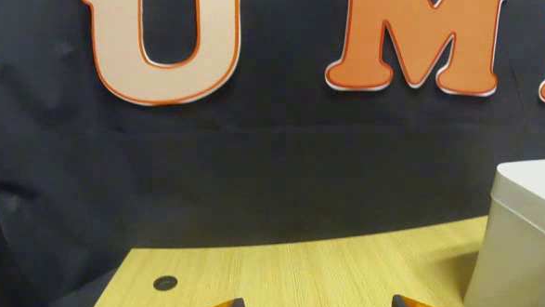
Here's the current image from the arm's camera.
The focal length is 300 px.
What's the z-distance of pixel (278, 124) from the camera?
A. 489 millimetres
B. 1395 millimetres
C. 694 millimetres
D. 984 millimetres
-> A.
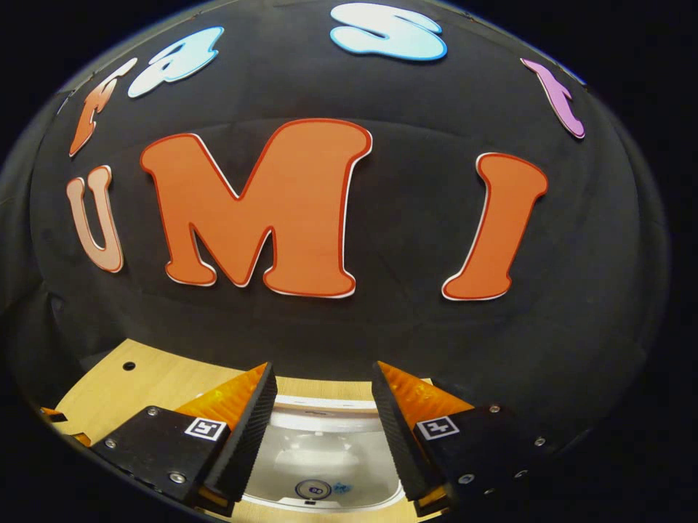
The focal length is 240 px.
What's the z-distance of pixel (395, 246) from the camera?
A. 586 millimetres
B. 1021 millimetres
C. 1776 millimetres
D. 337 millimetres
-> D.
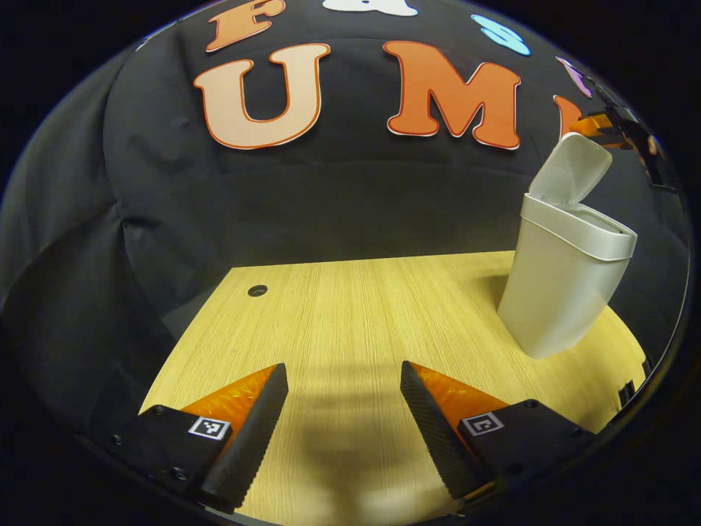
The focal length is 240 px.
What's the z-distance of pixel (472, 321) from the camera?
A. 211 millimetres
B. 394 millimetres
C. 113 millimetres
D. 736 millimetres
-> B.
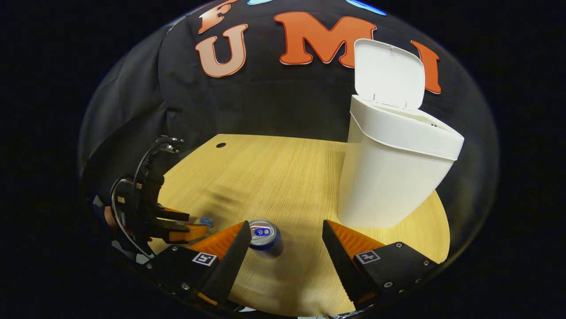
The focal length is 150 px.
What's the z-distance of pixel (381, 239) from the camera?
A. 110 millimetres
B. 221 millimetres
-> B.
